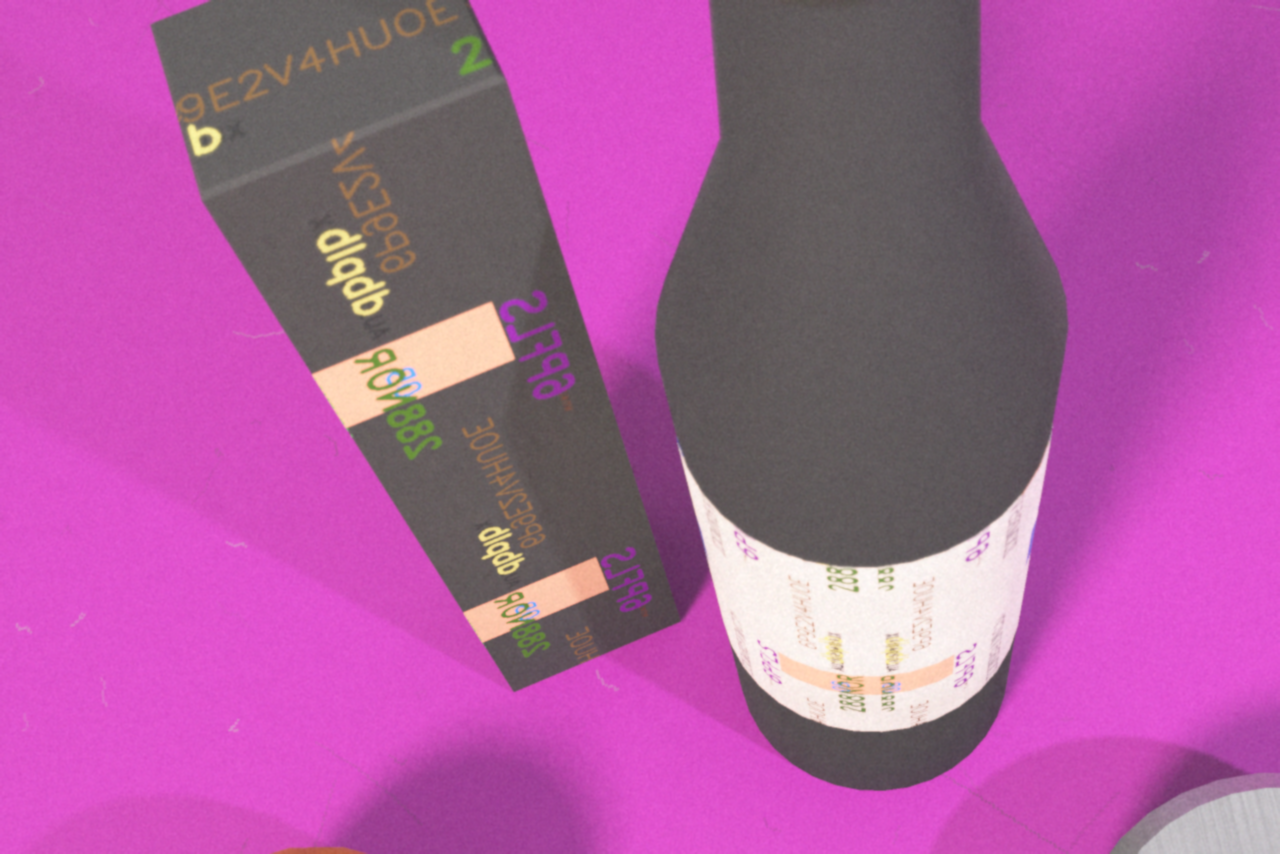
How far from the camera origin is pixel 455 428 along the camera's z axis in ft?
0.823

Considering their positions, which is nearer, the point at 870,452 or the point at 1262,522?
the point at 870,452

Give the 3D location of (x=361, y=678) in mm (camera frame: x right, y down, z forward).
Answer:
(-66, 60, 353)

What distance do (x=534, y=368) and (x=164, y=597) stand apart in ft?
0.558

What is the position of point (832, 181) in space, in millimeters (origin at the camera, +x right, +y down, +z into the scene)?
(22, -28, 168)

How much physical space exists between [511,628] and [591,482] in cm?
5.2

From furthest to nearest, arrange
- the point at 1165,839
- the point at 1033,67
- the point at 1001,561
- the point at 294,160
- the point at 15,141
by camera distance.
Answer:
1. the point at 15,141
2. the point at 1033,67
3. the point at 1165,839
4. the point at 1001,561
5. the point at 294,160

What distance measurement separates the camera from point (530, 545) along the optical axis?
0.292 meters

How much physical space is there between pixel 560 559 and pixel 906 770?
8.5cm

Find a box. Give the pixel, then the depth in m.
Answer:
(426, 302), 0.222 m

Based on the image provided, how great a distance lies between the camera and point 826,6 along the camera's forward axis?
0.480ft

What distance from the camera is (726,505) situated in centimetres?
22.5

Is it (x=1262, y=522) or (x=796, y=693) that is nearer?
(x=796, y=693)

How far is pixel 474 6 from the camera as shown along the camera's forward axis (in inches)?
18.15

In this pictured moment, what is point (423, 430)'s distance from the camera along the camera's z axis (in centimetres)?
24.8

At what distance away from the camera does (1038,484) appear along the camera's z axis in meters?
0.234

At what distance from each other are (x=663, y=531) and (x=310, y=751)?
97 millimetres

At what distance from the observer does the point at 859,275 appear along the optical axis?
0.180 metres
